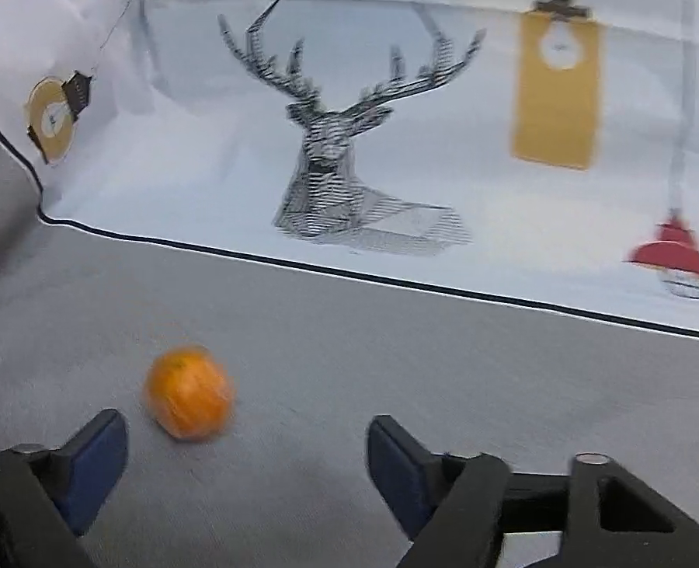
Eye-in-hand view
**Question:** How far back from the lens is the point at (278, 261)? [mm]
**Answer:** 348mm, roughly.

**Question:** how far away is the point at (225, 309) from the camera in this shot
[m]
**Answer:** Somewhere near 0.315m.

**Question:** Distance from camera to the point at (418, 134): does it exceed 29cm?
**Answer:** Yep

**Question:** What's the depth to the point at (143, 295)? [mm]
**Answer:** Roughly 318mm from the viewpoint.

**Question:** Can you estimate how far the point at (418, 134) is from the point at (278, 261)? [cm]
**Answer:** My estimate is 13.5cm.

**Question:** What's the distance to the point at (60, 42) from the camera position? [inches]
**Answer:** 13.7in from the camera.

